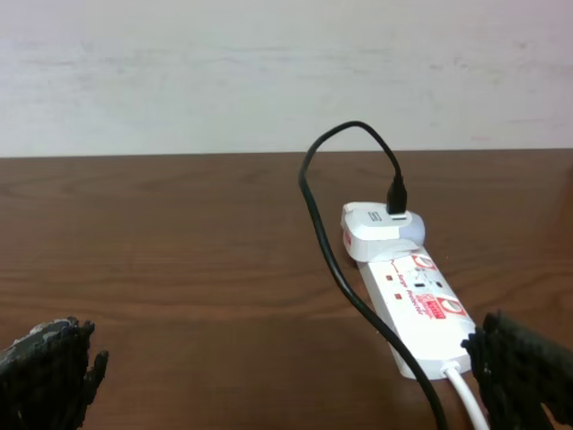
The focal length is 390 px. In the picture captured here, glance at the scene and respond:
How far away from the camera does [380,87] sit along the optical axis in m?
0.578

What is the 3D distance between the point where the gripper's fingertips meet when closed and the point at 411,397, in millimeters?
206

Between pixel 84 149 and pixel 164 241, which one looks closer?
pixel 164 241

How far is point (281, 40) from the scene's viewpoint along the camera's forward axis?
20.91 inches

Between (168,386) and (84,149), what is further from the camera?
(84,149)

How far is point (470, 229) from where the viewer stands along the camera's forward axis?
17.29 inches

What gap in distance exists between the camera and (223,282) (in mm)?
353

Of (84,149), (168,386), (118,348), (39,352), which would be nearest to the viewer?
(39,352)

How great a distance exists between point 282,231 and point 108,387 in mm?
224

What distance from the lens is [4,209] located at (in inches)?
18.12

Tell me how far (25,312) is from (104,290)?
0.064 m

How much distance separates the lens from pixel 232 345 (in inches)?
11.59

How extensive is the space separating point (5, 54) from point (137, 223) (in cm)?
32.2

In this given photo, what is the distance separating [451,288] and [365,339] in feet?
0.367

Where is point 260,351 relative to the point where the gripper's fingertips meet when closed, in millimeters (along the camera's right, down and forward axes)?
(-16, 68, 195)

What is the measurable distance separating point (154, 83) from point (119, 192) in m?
0.170

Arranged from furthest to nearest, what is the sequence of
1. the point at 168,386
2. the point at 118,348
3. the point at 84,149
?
the point at 84,149 → the point at 118,348 → the point at 168,386

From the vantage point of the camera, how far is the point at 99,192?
0.496 metres

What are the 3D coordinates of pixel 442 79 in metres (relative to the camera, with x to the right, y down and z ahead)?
(0.231, -0.201, 0.580)

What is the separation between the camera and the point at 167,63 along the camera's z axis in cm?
53.5

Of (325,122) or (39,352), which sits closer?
(39,352)

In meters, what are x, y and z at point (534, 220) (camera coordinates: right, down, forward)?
(0.286, 0.006, 0.453)

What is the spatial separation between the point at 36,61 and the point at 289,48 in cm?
35.0

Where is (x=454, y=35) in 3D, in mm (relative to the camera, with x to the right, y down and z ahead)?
(235, -253, 547)

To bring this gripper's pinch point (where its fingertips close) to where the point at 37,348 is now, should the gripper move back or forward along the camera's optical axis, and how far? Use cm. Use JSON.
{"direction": "back", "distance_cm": 1.9}

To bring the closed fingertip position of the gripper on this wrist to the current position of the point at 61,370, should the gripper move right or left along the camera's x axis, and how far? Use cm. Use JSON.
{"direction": "left", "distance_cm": 4.6}

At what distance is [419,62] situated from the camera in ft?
1.850
